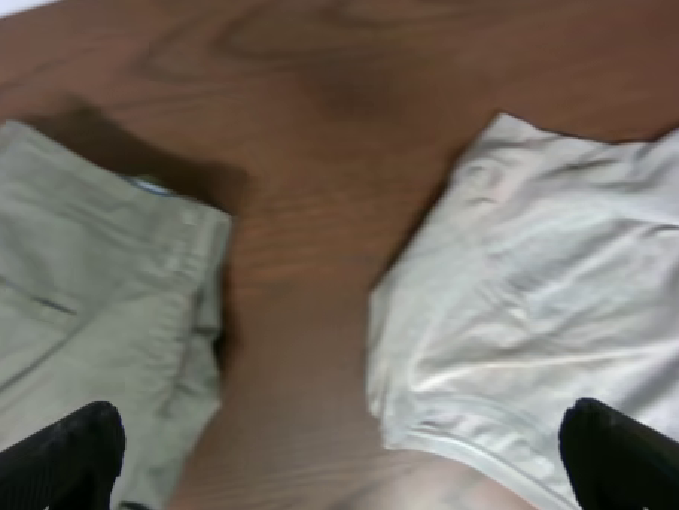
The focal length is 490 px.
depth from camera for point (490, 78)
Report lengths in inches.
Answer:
18 in
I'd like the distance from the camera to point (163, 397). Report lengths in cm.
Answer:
34 cm
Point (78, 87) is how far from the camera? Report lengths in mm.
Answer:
491 mm
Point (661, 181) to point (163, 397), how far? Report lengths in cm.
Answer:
46 cm
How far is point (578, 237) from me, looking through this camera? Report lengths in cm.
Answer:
43 cm
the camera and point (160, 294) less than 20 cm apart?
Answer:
no
